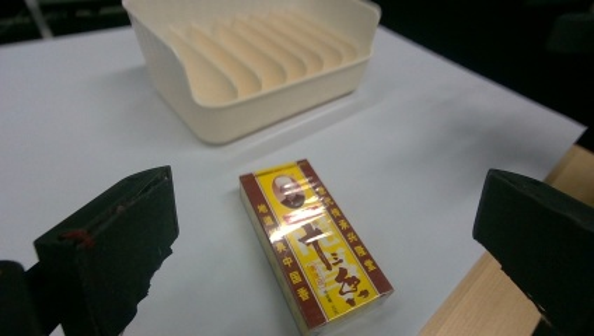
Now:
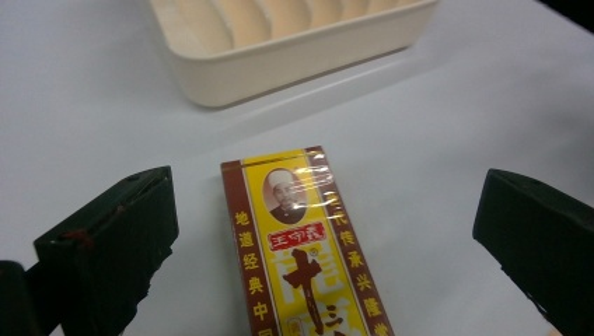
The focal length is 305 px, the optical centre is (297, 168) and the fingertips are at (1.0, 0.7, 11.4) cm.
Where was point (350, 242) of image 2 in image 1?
[338, 215]
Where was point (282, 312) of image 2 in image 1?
[302, 261]
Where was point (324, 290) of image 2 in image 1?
[327, 244]
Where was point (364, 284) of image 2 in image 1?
[353, 238]
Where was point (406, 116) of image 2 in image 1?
[360, 138]
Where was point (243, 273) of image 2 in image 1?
[270, 242]
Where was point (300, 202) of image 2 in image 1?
[299, 194]
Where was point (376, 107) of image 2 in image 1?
[338, 133]
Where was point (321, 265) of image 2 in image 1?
[322, 230]
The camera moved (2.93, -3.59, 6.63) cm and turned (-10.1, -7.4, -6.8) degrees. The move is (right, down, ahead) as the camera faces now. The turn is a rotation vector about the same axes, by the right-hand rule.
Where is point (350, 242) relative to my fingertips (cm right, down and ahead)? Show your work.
In image 1: (338, 215)
Lens distortion: small
Without the rotation = (338, 215) rotated by (10.1, 7.4, 6.8) degrees = (375, 168)
Shift in y = 168 - 242 = -74 px
Pixels from centre = 168 - 168 = 0 px
Depth = (focal length × move down - pixels from centre × move ahead) / shift = (305 × (-3.59) - 0 × 6.63) / (-74) = (-1094.95 - 0) / (-74) = -1094.95 / (-74) = 14.8 cm
Right of the camera = (x - centre x) × depth / focal length = (350 - 297) × 14.8 / 305 = 2.6 cm
Down from the camera = (y - centre y) × depth / focal length = (242 - 168) × 14.8 / 305 = 3.6 cm
From the fingertips = (right, down, depth) - fingertips = (2.6, 3.6, 14.8) - (1.0, 0.7, 11.4) = (1.6, 2.9, 3.4) cm
If I closed now, would that point be between the fingertips? no
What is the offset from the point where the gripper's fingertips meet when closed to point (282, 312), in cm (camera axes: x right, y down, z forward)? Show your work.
In image 1: (302, 261)
Lens distortion: small
Without the rotation = (302, 261) rotated by (10.1, 7.4, 6.8) degrees = (333, 207)
Shift in y = 207 - 312 = -105 px
Pixels from centre = 207 - 168 = 39 px
Depth = (focal length × move down - pixels from centre × move ahead) / shift = (305 × (-3.59) - 39 × 6.63) / (-105) = (-1094.95 - 258.57) / (-105) = -1353.52 / (-105) = 12.9 cm
Right of the camera = (x - centre x) × depth / focal length = (282 - 297) × 12.9 / 305 = -0.6 cm
Down from the camera = (y - centre y) × depth / focal length = (312 - 168) × 12.9 / 305 = 6.1 cm
From the fingertips = (right, down, depth) - fingertips = (-0.6, 6.1, 12.9) - (1.0, 0.7, 11.4) = (-1.6, 5.4, 1.5) cm
If I closed now, would that point be between the fingertips? no
